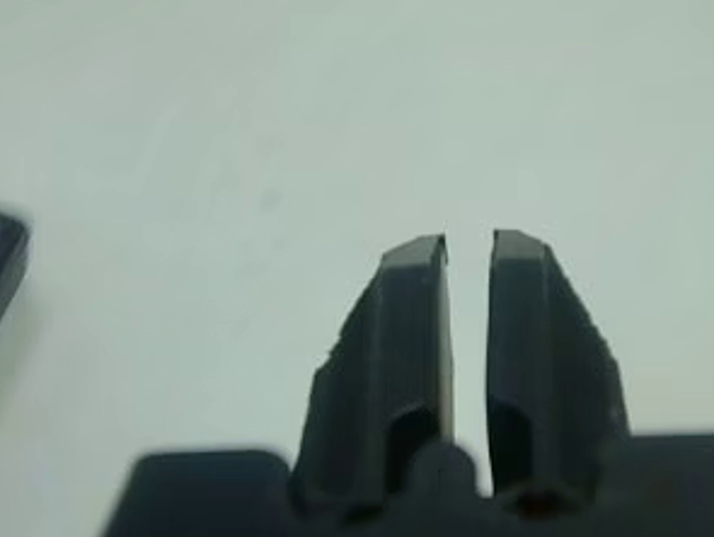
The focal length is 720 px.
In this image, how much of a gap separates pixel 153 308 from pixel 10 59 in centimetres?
8.1

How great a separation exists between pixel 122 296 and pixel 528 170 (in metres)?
0.144

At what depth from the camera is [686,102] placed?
0.319 metres

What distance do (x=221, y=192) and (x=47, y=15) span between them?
0.072 m

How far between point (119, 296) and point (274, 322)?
1.43 inches

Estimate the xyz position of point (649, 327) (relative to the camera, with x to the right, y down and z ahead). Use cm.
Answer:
(9.9, 2.0, 23.1)

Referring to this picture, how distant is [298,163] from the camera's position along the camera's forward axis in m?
0.219

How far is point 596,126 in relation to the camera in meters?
0.283

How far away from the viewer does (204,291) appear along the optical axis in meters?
0.186

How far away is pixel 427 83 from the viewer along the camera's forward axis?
261 mm

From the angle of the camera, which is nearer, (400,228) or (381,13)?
(400,228)

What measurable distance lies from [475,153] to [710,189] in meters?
0.115

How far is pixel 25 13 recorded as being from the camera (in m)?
0.216

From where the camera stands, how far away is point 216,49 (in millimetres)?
233

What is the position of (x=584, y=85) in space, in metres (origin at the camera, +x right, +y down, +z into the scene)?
(0.096, -0.078, 0.296)

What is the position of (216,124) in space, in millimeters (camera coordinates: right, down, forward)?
(-40, -42, 217)

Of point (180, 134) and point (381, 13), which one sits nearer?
point (180, 134)

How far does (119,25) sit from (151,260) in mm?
81

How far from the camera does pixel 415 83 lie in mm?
258

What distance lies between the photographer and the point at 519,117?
269 millimetres
